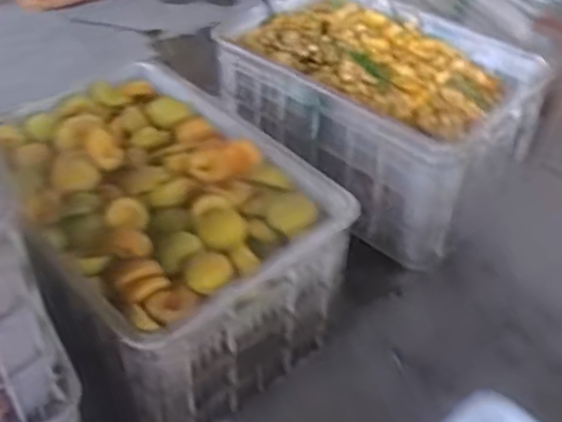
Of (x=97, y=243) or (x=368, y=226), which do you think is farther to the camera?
(x=368, y=226)

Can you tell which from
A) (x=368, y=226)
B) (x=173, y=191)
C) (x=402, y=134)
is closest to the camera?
(x=173, y=191)

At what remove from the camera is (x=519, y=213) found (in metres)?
1.260

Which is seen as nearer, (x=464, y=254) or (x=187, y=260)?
(x=187, y=260)

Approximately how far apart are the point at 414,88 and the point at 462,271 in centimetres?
31.8

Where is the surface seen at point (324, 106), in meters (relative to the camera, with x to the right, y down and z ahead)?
(0.074, -0.179, 1.205)

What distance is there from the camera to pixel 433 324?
1147 millimetres

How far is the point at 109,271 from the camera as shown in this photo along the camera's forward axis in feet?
2.905

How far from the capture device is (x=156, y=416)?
900 millimetres

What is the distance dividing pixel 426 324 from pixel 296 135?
0.409m

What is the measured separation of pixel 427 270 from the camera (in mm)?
1206

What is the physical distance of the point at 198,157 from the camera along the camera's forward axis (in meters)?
1.040

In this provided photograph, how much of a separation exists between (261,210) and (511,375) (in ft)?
1.533

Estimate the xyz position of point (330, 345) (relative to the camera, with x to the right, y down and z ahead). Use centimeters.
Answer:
(7.6, 20.5, 109.6)

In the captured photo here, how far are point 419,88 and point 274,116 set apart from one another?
0.885 ft

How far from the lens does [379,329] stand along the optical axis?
114.0 cm

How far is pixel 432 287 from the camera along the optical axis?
117.7 centimetres

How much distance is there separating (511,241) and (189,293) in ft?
2.129

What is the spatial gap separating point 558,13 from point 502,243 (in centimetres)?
46.8

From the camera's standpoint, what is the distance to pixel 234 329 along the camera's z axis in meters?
0.874

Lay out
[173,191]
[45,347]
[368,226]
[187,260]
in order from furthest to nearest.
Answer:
[368,226], [173,191], [187,260], [45,347]

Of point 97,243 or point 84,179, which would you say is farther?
point 84,179

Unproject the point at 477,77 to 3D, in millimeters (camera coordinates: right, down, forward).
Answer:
(353, -241, 1273)
